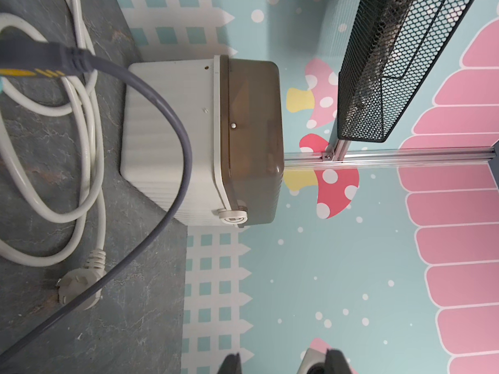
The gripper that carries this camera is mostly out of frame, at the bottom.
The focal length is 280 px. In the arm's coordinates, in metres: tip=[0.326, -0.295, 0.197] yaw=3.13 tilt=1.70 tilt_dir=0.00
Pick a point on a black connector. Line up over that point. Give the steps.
Black connector: at (3, 56)
Where the gripper would land: left of the image
Gap right in the image ~ -0.060 m, ignoring height (the point only appears right of the landing spot because of the viewpoint)
Gap up in the image ~ -0.093 m
Image right, in the arm's axes = (cos(yaw), sin(yaw)) = (cos(3.13), sin(3.13)) = (-1.000, 0.012)
Image up, in the arm's axes = (-sin(yaw), cos(yaw)) = (-0.012, -1.000)
Move = gap right * image right + gap up * image up = -0.060 * (-1.000, 0.012) + (-0.093) * (-0.012, -1.000) = (0.061, 0.092) m
New position = tip + move = (0.326, -0.295) + (0.061, 0.092) = (0.387, -0.203) m
Distance to move = sqrt(0.061**2 + 0.092**2) = 0.110 m
Lined up to begin with (within 0.02 m)? 0.110 >= 0.02, so no
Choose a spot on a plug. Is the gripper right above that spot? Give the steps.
Plug: at (82, 276)
Where the gripper would land: left of the image
Gap right in the image ~ -0.154 m, ignoring height (the point only appears right of the landing spot because of the viewpoint)
Gap up in the image ~ 0.063 m
Image right, in the arm's axes = (cos(yaw), sin(yaw)) = (cos(3.13), sin(3.13)) = (-1.000, 0.012)
Image up, in the arm's axes = (-sin(yaw), cos(yaw)) = (-0.012, -1.000)
Move = gap right * image right + gap up * image up = -0.154 * (-1.000, 0.012) + 0.063 * (-0.012, -1.000) = (0.153, -0.065) m
New position = tip + move = (0.326, -0.295) + (0.153, -0.065) = (0.479, -0.360) m
Distance to move = sqrt(0.153**2 + (-0.065)**2) = 0.166 m
Lined up (within 0.02 m)? 0.166 >= 0.02, so no
